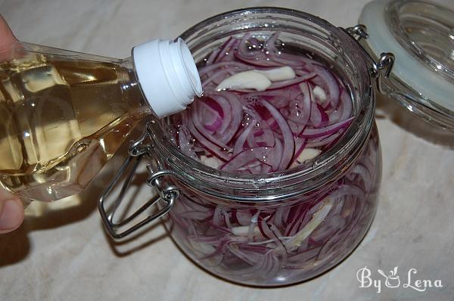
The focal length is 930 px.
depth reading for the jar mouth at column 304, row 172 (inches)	15.1
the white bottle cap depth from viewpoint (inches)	14.6
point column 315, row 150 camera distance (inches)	16.2
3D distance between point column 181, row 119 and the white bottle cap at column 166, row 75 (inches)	2.5
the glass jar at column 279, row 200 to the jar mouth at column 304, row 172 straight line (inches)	0.7
